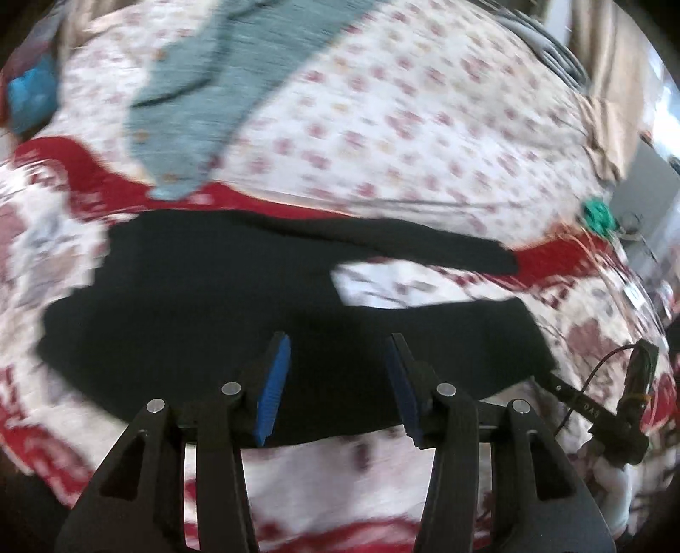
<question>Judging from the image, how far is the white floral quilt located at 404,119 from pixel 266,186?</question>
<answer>approximately 0.270 metres</answer>
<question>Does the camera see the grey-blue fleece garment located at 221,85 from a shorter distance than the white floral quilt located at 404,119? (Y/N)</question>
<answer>Y</answer>
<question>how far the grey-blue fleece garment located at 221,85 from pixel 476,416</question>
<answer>approximately 0.501 metres</answer>
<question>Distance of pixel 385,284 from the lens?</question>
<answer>approximately 0.303 metres</answer>
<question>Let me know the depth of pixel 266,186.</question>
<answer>approximately 0.404 metres</answer>
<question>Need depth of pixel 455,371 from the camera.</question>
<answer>approximately 0.223 metres</answer>
